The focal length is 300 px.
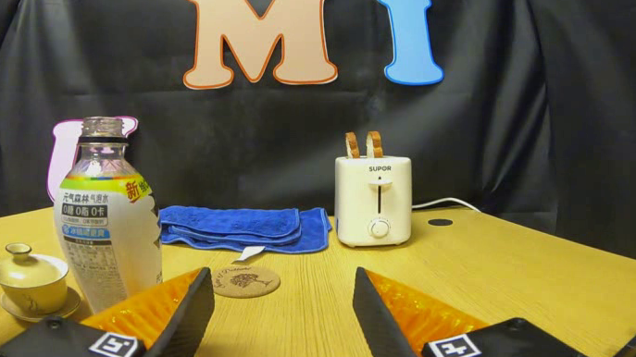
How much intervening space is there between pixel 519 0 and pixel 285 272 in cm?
104.7

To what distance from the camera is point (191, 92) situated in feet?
2.118

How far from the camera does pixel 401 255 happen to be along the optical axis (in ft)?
1.484

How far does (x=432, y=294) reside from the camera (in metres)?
0.317

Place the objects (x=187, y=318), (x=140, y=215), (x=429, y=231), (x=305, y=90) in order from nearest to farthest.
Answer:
(x=187, y=318) < (x=140, y=215) < (x=429, y=231) < (x=305, y=90)

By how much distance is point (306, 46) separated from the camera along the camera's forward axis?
25.19 inches

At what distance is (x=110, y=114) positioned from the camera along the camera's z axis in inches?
24.34

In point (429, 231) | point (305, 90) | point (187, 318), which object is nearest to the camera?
point (187, 318)

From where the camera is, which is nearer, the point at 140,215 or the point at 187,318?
the point at 187,318

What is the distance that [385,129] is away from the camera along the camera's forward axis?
2.291 ft

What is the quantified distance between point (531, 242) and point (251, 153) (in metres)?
0.644

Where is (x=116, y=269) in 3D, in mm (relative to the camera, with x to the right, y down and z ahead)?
(-101, 57, 119)

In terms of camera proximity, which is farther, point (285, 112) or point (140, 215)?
point (285, 112)

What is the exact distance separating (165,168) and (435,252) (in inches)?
25.49

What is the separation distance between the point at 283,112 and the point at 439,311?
0.631 metres

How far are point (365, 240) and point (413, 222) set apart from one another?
0.201 metres

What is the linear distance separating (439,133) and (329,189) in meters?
0.320

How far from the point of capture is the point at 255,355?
215mm

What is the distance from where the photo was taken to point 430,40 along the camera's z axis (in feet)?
2.148

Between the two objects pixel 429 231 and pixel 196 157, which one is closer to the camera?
pixel 429 231

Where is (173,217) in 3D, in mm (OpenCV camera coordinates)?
(-277, 94, 522)

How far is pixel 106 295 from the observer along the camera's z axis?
11.9 centimetres

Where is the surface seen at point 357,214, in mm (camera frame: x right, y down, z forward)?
(66, 67, 482)
